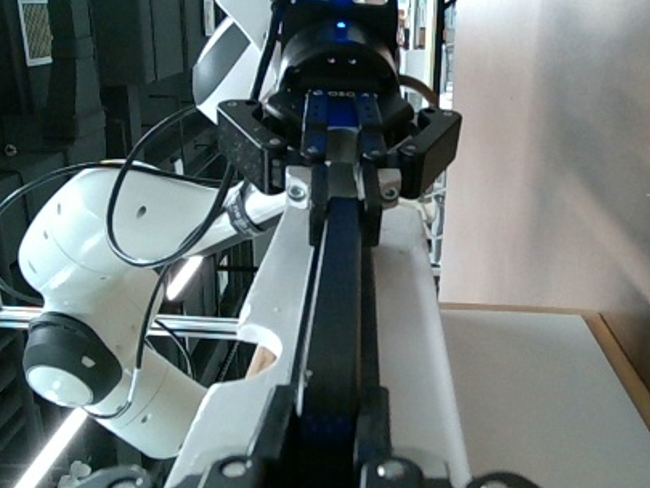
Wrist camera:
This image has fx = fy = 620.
range to the point at (321, 374):
6.4 inches
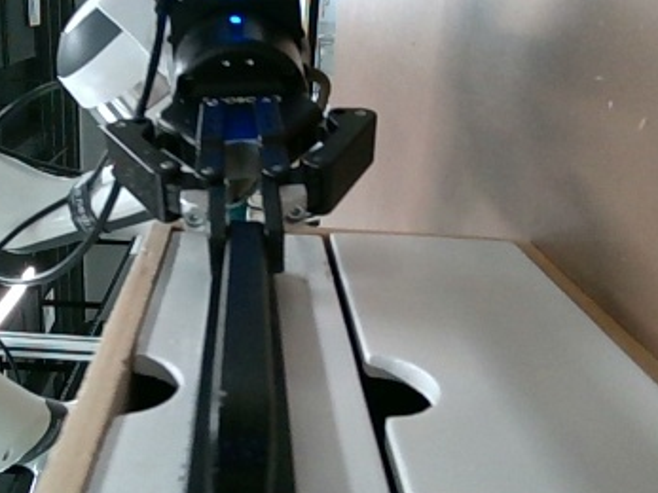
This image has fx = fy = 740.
range to the point at (383, 262):
14.6 inches
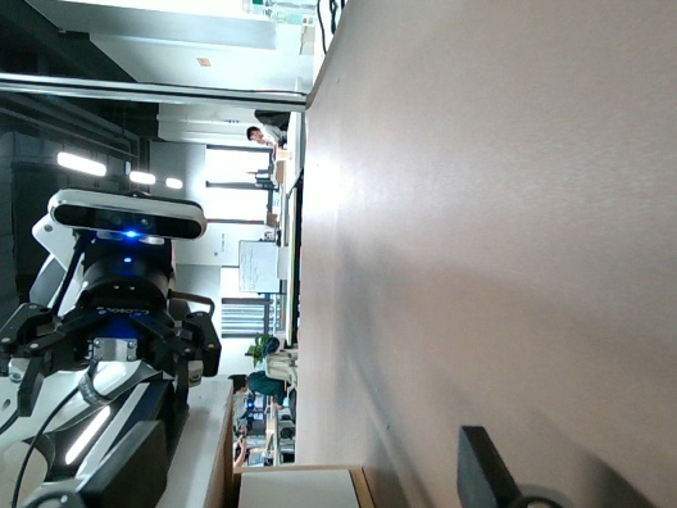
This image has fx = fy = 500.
range to the point at (519, 438):
6.9 inches
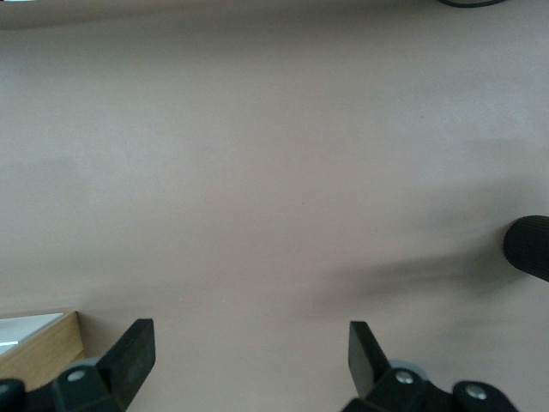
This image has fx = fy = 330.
range to the point at (305, 90):
21.0 inches
